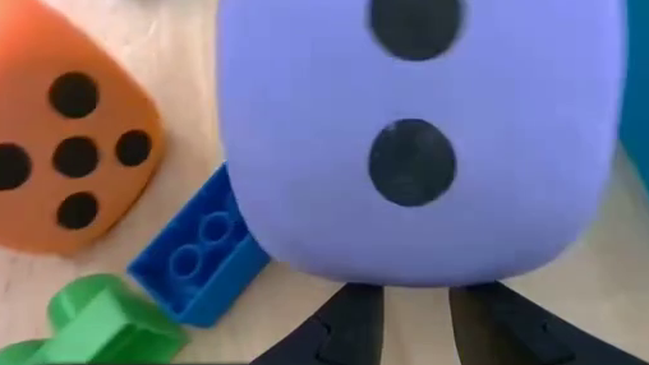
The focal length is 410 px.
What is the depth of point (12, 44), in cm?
12.6
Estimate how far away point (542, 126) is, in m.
0.07
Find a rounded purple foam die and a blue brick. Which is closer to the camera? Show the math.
Rounded purple foam die: at (420, 88), depth ≈ 7.4 cm
Blue brick: at (202, 260), depth ≈ 15.1 cm
Depths: 7.4 < 15.1
Answer: rounded purple foam die
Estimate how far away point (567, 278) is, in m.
0.15
